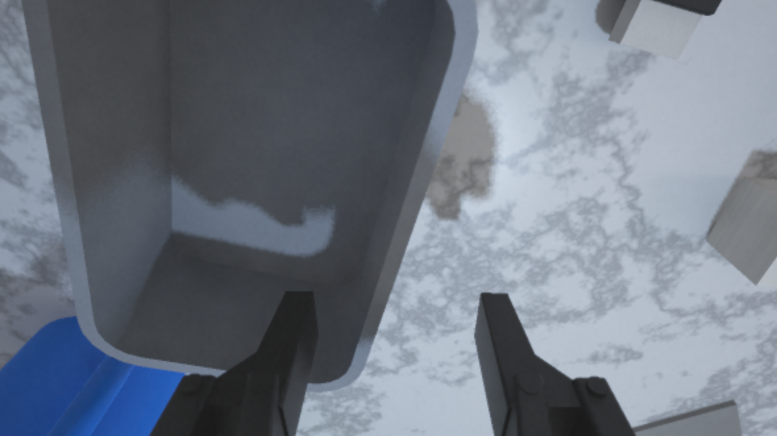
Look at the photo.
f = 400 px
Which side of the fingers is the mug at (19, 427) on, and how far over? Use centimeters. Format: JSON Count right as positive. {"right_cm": -13.0}
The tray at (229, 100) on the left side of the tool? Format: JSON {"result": true}
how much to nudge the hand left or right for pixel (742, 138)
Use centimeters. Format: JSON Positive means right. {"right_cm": 12.1}
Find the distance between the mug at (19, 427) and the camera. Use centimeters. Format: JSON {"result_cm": 13.8}
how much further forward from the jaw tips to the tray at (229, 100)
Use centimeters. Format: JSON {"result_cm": 3.9}
